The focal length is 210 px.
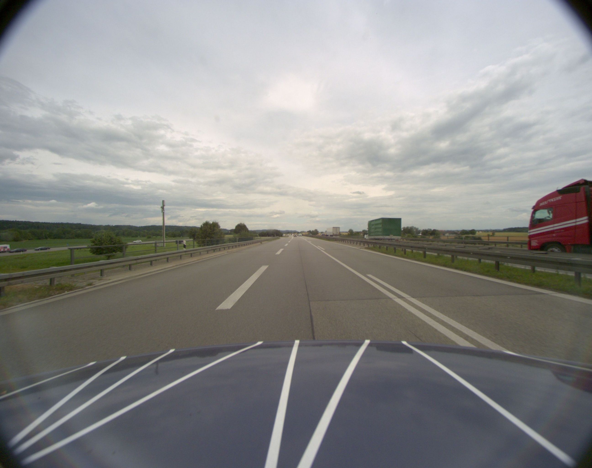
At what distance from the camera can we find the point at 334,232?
75.9 m

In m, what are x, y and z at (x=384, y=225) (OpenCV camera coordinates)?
(9.95, -1.26, 23.73)

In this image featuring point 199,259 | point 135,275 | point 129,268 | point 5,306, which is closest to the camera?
point 5,306

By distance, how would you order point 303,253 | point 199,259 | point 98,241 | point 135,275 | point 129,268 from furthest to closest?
point 98,241
point 303,253
point 199,259
point 129,268
point 135,275

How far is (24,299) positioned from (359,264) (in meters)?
11.4

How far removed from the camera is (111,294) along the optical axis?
6.31 metres

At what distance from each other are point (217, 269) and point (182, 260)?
15.4ft

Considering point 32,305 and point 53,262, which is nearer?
point 32,305

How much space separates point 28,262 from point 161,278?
306 feet

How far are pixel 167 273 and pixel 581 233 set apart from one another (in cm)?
1933

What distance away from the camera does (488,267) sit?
320 inches

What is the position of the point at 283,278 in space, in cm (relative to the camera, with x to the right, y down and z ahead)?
(-52, 159, 779)

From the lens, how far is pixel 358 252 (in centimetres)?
1658

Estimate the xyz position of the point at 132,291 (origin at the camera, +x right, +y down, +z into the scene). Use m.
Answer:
(-5.19, 1.74, 6.55)

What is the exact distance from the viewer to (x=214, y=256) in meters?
16.2

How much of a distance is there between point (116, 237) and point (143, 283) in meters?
74.0

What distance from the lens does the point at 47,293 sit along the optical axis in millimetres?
6019

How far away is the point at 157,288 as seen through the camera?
685 centimetres

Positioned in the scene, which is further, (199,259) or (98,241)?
(98,241)

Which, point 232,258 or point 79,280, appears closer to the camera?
point 79,280

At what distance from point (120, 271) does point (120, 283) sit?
2.57 meters

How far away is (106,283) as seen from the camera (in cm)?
758

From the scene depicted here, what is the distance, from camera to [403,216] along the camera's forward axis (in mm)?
21267
